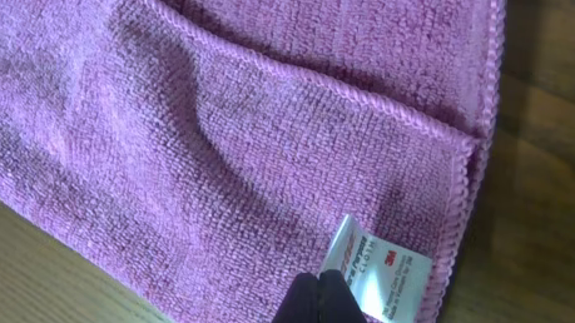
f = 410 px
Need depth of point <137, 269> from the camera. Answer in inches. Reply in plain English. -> Point <137, 269> sits about 5.5 inches away.
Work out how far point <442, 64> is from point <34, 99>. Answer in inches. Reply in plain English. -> 5.9 inches
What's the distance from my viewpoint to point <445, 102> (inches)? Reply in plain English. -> Roughly 4.4 inches from the viewpoint.
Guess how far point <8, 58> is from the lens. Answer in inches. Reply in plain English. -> The camera is 6.8 inches from point <8, 58>.
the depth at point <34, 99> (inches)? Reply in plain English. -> The depth is 6.3 inches.
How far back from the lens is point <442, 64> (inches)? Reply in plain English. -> The camera is 4.4 inches from point <442, 64>.
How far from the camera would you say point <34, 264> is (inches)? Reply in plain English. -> Depth: 7.4 inches.
